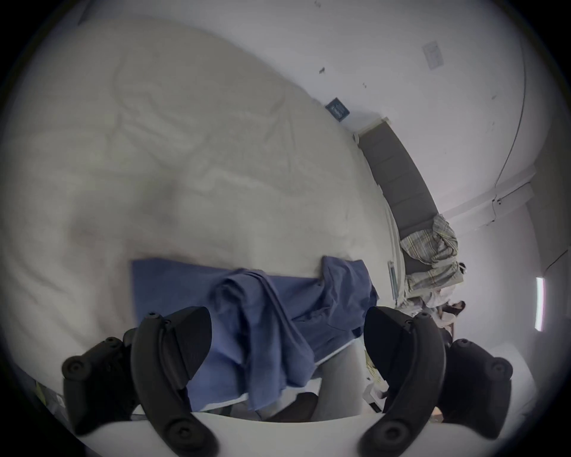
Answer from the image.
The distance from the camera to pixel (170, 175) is 168 millimetres.
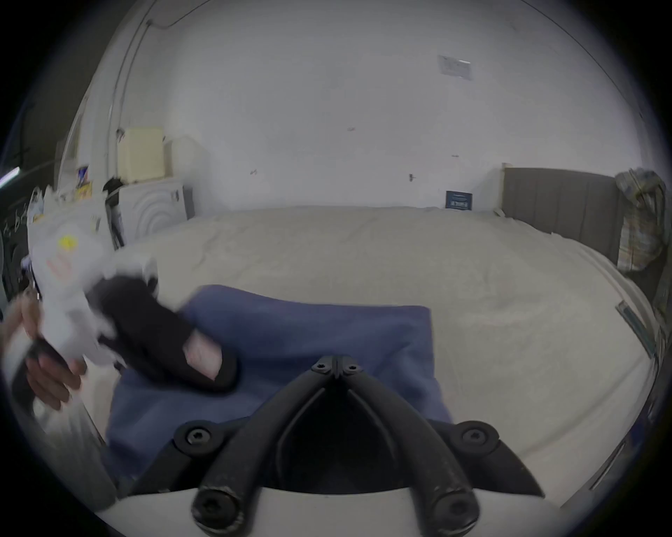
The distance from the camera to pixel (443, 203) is 1020 millimetres.
